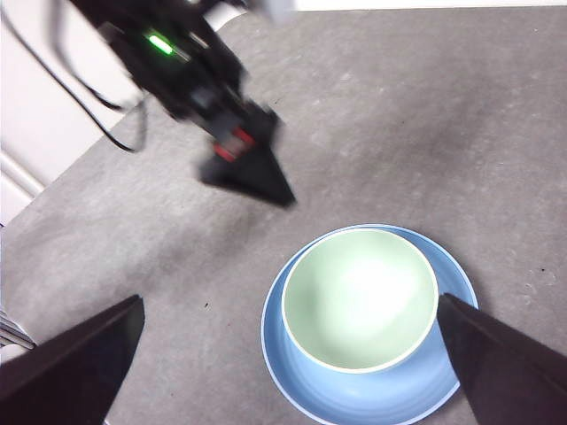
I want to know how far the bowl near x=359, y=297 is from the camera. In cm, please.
39.9 cm
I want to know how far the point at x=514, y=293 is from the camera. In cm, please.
36.0 cm
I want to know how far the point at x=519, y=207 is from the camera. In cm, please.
41.1 cm
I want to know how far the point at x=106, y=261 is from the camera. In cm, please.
56.1 cm
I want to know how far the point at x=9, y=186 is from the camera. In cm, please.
128.4 cm
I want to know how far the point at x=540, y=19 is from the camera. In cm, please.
58.7 cm
